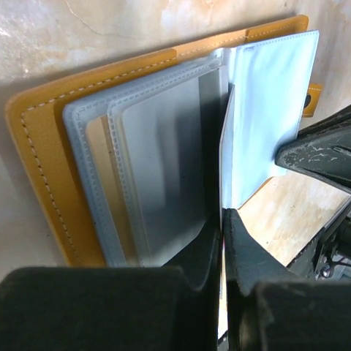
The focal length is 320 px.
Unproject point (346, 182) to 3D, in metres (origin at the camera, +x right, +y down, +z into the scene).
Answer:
(0.112, 0.005, 0.192)

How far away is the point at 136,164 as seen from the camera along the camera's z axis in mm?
111

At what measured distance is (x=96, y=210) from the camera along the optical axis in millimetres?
105

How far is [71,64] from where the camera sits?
9.1cm

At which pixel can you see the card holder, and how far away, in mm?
(41,139), 88 mm

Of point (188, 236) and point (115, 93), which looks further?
point (188, 236)

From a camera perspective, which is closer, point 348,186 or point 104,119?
point 104,119

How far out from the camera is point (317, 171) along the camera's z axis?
0.630 ft

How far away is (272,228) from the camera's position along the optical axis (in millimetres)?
262

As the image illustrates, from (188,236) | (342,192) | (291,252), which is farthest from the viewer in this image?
(342,192)

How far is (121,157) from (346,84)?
10.63 inches

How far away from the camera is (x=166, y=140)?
118 mm

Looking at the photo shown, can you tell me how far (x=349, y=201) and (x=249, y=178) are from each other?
426 millimetres

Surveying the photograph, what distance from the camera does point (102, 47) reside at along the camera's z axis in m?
0.096

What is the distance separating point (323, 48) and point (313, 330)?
232 mm

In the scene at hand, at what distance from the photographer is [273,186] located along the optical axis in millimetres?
233

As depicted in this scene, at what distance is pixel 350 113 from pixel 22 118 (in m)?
0.177

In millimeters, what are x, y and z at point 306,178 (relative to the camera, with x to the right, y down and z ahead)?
(126, 3, 289)
